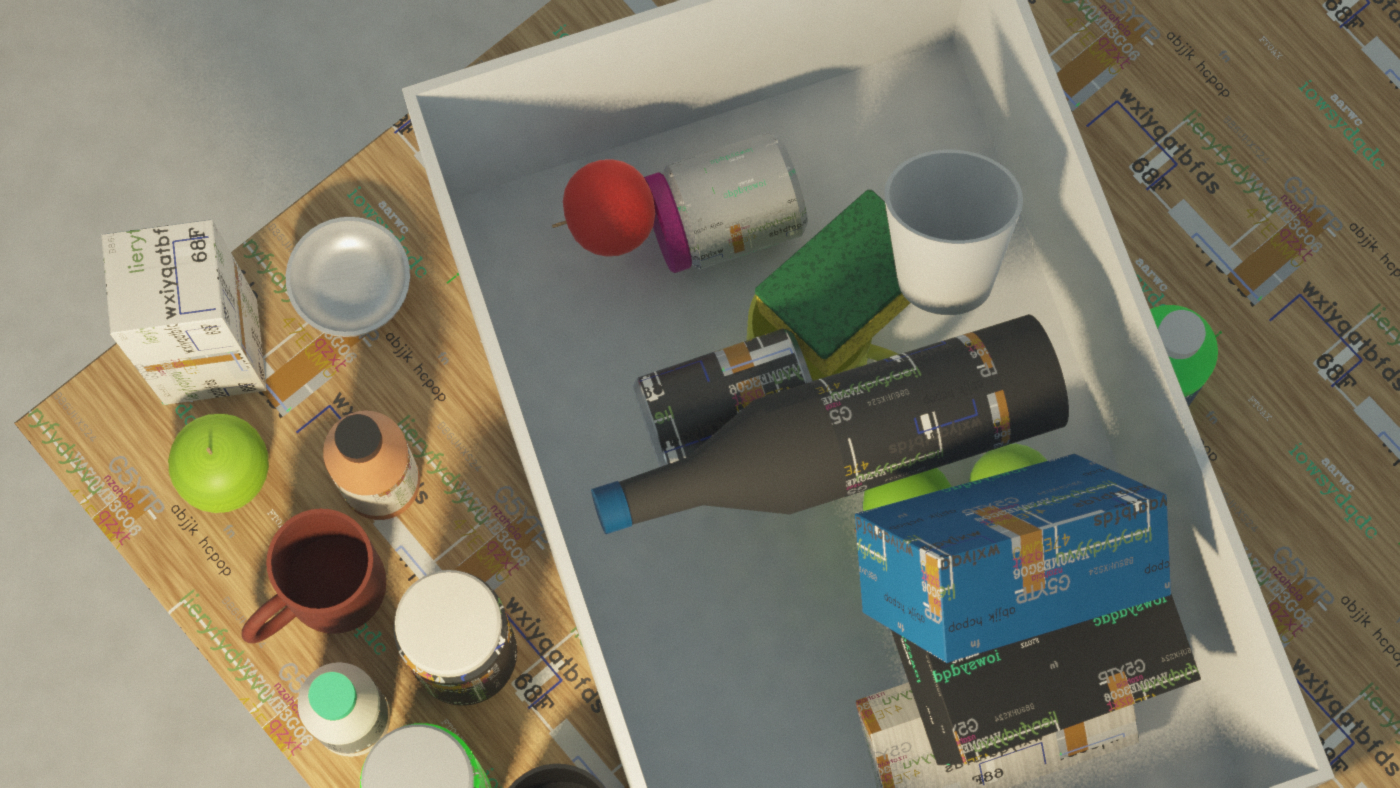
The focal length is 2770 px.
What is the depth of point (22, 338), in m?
2.802
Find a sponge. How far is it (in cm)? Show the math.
Position in the image: (837, 286)
Edge pixels: (792, 331), (891, 243)
Span in pixels = sqrt((891 - 792)**2 + (331 - 243)**2) = 132 px
Physical span ~ 9.0 cm
Depth = focal length * physical span / span in pixels = 2770 * 9.0 / 132 = 188.9 cm
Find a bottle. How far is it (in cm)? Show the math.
Position in the image: (372, 465)
Edge pixels: (335, 483), (408, 447)
Span in pixels = sqrt((408 - 335)**2 + (483 - 447)**2) = 81 px
Physical span ~ 5.3 cm
Depth = focal length * physical span / span in pixels = 2770 * 5.3 / 81 = 181.2 cm
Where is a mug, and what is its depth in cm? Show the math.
Position in the image: (320, 576)
Edge pixels: (303, 512), (316, 630)
Span in pixels = sqrt((316 - 303)**2 + (630 - 512)**2) = 119 px
Physical span ~ 8.1 cm
Depth = focal length * physical span / span in pixels = 2770 * 8.1 / 119 = 188.5 cm
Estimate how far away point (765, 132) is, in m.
1.993
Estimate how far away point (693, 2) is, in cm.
178.6
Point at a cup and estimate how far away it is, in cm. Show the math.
Position in the image: (950, 212)
Edge pixels: (946, 150), (972, 309)
Span in pixels = sqrt((972 - 946)**2 + (309 - 150)**2) = 161 px
Physical span ~ 10.4 cm
Depth = focal length * physical span / span in pixels = 2770 * 10.4 / 161 = 178.9 cm
